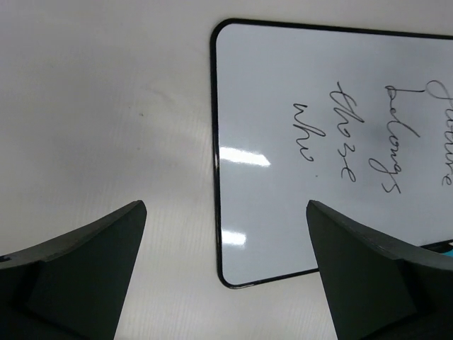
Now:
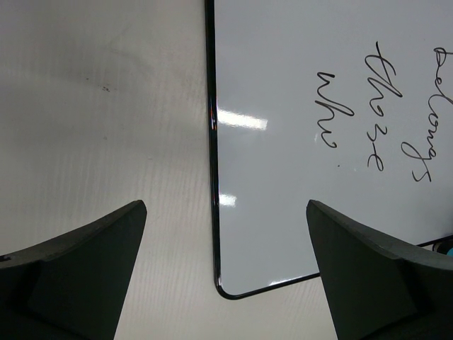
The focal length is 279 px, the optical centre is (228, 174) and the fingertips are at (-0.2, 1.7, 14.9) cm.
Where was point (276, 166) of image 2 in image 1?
[266, 175]
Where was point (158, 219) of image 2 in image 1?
[172, 213]
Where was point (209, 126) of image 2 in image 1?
[213, 140]
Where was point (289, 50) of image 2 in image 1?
[270, 87]
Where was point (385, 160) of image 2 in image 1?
[356, 173]
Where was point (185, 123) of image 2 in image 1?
[195, 139]
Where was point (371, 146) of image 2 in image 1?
[343, 160]
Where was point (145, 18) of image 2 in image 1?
[171, 68]
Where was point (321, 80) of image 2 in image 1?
[297, 109]
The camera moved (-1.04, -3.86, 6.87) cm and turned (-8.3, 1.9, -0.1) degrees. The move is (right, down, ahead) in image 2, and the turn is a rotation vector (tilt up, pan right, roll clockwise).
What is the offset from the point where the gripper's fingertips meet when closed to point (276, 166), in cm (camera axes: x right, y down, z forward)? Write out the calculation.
In image 1: (266, 175)
Lens distortion: small
With the camera's turn undone = (266, 175) rotated by (8.3, -1.9, 0.1) degrees = (257, 134)
Shift in y = 134 - 166 = -32 px
Pixels from centre = 134 - 174 = -40 px
Depth = (focal length * move down - pixels from centre * move ahead) / shift = (279 * (-3.86) - (-40) * 6.87) / (-32) = (-1076.94 - (-274.8)) / (-32) = -802.14 / (-32) = 25.1 cm
Right of the camera = (x - centre x) * depth / focal length = (276 - 228) * 25.1 / 279 = 4.3 cm
Down from the camera = (y - centre y) * depth / focal length = (166 - 174) * 25.1 / 279 = -0.7 cm
Offset = (right, down, depth) - fingertips = (4.3, -0.7, 25.1) - (-0.2, 1.7, 14.9) = (4.5, -2.4, 10.2) cm
Between the fingers? no
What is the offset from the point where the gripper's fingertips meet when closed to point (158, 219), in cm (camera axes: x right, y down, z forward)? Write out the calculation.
In image 1: (172, 213)
Lens distortion: small
With the camera's turn undone = (172, 213) rotated by (8.3, -1.9, 0.1) degrees = (163, 172)
Shift in y = 172 - 219 = -47 px
Pixels from centre = 172 - 174 = -2 px
Depth = (focal length * move down - pixels from centre * move ahead) / shift = (279 * (-3.86) - (-2) * 6.87) / (-47) = (-1076.94 - (-13.74)) / (-47) = -1063.2 / (-47) = 22.6 cm
Right of the camera = (x - centre x) * depth / focal length = (158 - 228) * 22.6 / 279 = -5.7 cm
Down from the camera = (y - centre y) * depth / focal length = (219 - 174) * 22.6 / 279 = 3.6 cm
Offset = (right, down, depth) - fingertips = (-5.7, 3.6, 22.6) - (-0.2, 1.7, 14.9) = (-5.5, 1.9, 7.7) cm
Between the fingers? no
